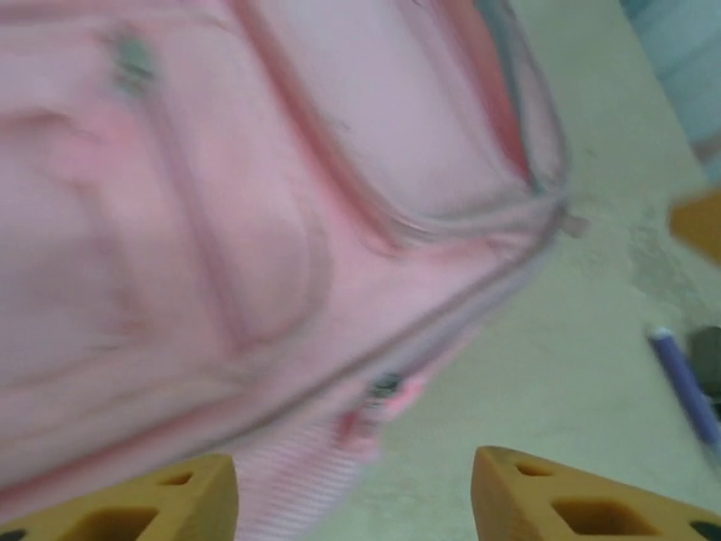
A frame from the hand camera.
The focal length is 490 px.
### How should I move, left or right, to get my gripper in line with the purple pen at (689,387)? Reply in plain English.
With the gripper as reference, the purple pen at (689,387) sits to the right.

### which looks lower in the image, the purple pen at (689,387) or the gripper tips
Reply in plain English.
In the image, the gripper tips appear lower than the purple pen at (689,387).

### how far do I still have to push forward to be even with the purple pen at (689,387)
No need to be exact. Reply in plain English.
The along-axis distance from the fingertips to the purple pen at (689,387) works out to 26 cm.

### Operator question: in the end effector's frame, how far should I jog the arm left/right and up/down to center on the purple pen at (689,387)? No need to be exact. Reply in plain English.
To center the purple pen at (689,387) on the tool axis, the gripper moves 27 cm right and 17 cm down.

